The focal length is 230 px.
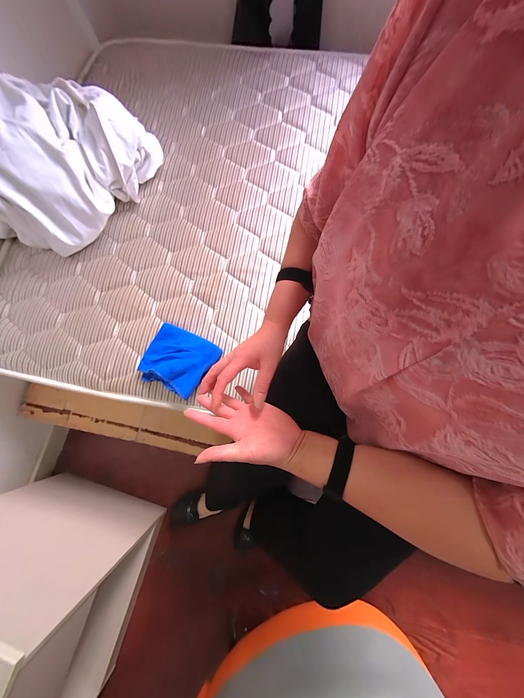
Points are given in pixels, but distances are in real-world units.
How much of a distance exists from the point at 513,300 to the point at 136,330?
0.652m

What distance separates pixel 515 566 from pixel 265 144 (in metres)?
0.970

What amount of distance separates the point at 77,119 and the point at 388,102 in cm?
76.6

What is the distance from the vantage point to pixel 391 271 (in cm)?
19.6

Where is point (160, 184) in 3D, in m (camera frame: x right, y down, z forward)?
(-0.303, -0.492, 0.686)

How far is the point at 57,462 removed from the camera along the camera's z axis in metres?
0.915

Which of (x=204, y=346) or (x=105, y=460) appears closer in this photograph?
(x=204, y=346)

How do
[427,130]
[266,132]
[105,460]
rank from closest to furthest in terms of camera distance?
[427,130] → [266,132] → [105,460]

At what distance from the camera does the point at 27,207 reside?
514 millimetres

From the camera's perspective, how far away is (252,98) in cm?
72.2

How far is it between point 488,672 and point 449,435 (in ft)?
4.370

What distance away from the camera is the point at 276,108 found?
27.94 inches

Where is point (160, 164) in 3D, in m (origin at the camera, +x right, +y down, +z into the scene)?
(-0.296, -0.540, 0.669)

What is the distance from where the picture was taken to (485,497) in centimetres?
23.5

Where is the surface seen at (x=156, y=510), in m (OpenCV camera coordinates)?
(-0.394, 0.601, 0.855)

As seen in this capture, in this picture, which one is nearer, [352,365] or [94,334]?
[352,365]

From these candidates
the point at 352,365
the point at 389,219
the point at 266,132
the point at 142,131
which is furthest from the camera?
the point at 266,132

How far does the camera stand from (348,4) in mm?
740

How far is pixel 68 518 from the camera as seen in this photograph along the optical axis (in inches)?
29.23

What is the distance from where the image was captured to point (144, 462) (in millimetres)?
921

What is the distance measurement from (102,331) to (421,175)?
67.8cm

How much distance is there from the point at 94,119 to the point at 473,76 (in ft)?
2.453

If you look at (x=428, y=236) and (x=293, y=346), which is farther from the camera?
(x=293, y=346)
